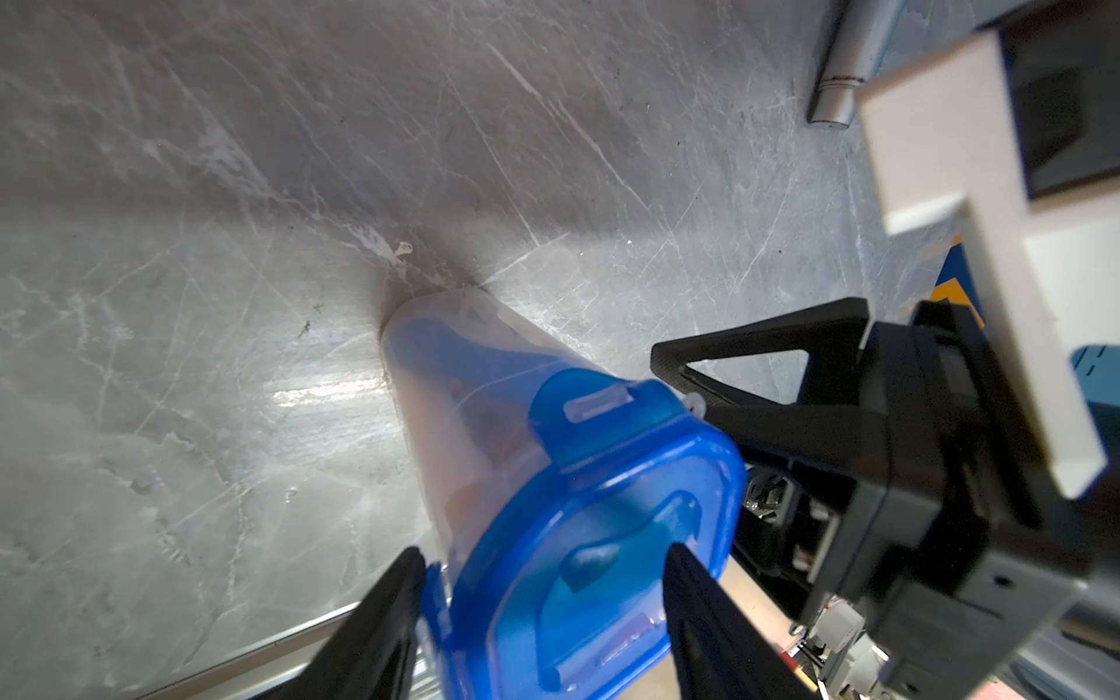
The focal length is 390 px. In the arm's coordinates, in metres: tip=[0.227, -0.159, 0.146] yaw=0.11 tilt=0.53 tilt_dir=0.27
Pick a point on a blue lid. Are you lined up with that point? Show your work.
Blue lid: pixel (550, 625)
Where the gripper would land: (547, 565)
Gap right in the picture: about -0.005 m
Gap up in the picture: about -0.006 m
Picture right, in the arm's axes = (cos(yaw), sin(yaw)) = (cos(0.11), sin(0.11)) = (0.994, 0.110)
Picture up, in the arm's axes = (-sin(yaw), cos(yaw)) = (-0.110, 0.994)
Move = gap right * picture right + gap up * picture up = -0.005 * (0.994, 0.110) + (-0.006) * (-0.110, 0.994) = (-0.004, -0.007) m
Target = tip + move = (0.227, -0.159) + (-0.004, -0.007) = (0.223, -0.166) m
Distance to move = sqrt((-0.004)^2 + (-0.007)^2) = 0.008 m
Lined up (within 0.02 m)? 0.008 < 0.02, so yes
